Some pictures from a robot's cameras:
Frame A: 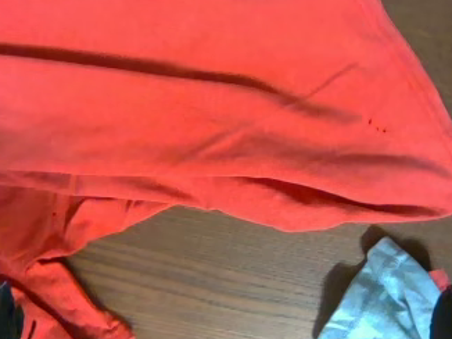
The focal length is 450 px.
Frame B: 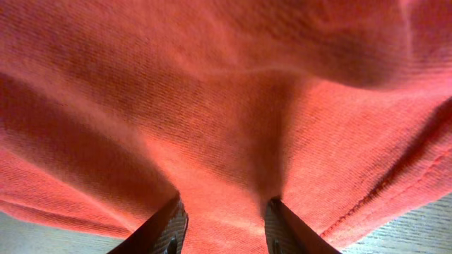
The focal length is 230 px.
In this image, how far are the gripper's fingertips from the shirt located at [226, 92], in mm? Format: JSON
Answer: {"result_mm": 52}
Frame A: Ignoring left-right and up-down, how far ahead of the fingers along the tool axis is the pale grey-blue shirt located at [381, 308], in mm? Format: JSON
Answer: {"result_mm": 172}
